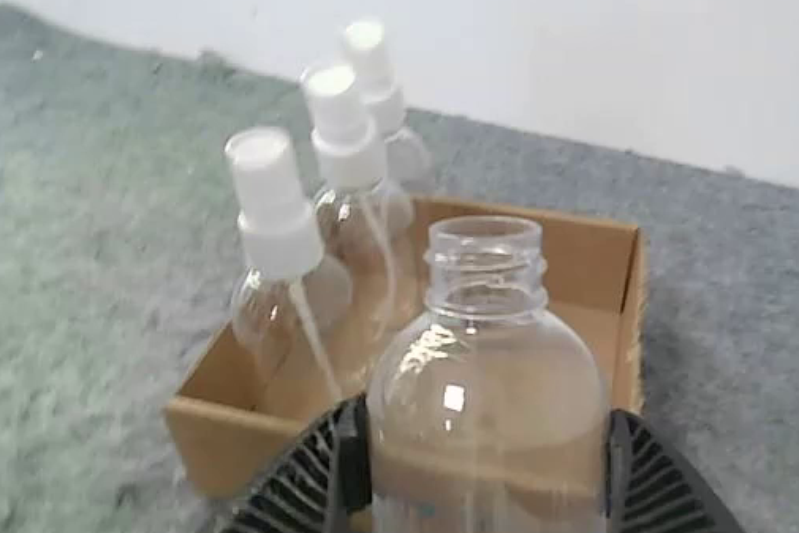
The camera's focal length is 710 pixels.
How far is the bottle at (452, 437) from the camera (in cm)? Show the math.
Real size ≈ 3.9 cm
Endpoints: (371, 437), (603, 437)
Size in the image = 603 − 371 = 232 px
Depth = focal length × real size / size in the image = 710 × 3.9 / 232 = 11.9 cm
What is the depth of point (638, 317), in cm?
28.5
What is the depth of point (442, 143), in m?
0.492
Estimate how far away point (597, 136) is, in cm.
49.4
